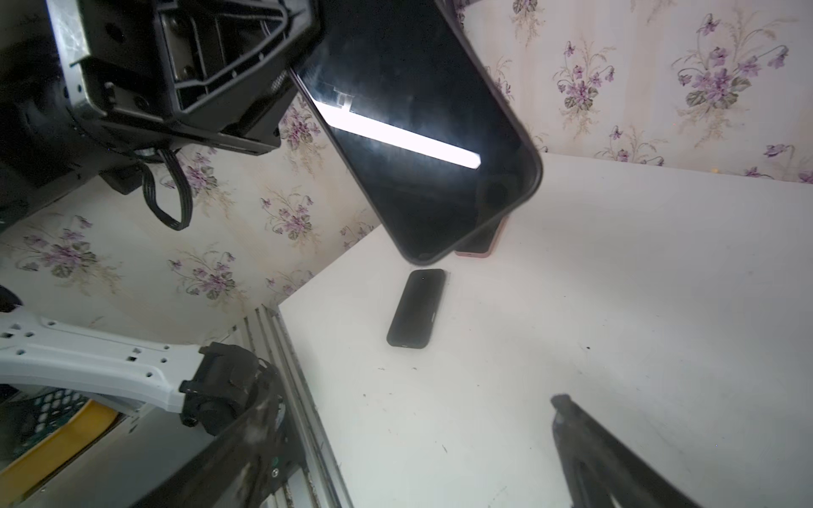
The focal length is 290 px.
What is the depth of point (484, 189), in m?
0.127
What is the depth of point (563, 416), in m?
0.091
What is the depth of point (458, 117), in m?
0.126
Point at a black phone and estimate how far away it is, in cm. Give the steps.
Position in the image: (424, 131)
Opposite edges: (340, 155), (482, 66)
Size in pixels = √((482 − 340)² + (155 − 66)²) = 168 px
Physical size ≈ 7.5 cm
Depth = focal length × physical size / size in pixels = 290 × 7.5 / 168 = 12.9 cm
